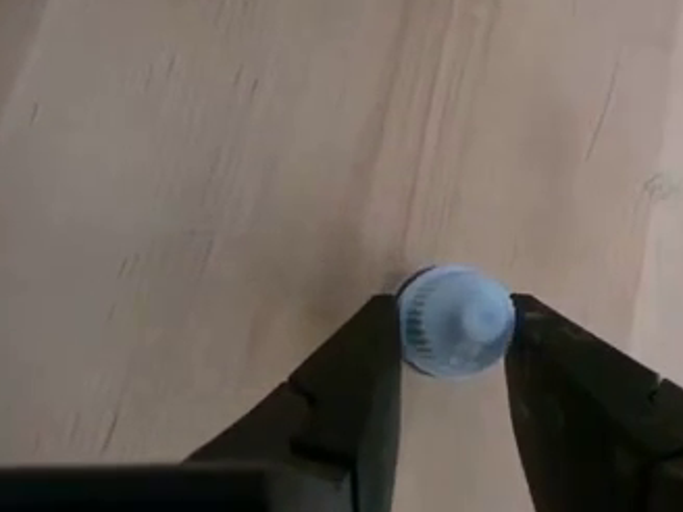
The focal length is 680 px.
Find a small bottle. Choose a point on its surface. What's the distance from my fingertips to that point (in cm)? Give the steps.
Where the fingertips would meet: at (458, 320), depth ≈ 10.9 cm
Small bottle: at (454, 306), depth ≈ 9.8 cm
Ahead = object depth − fingertip depth = 9.8 − 10.9 = -1.1 cm
Right of the fingertips ≈ -0.1 cm
Down from the fingertips ≈ -0.4 cm
Total distance = √(ahead² + right² + down²) = √((-1.1)² + (-0.1)² + (-0.4)²) = 1.2 cm
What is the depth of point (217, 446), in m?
0.062
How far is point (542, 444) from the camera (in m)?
0.085
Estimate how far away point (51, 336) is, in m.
0.118
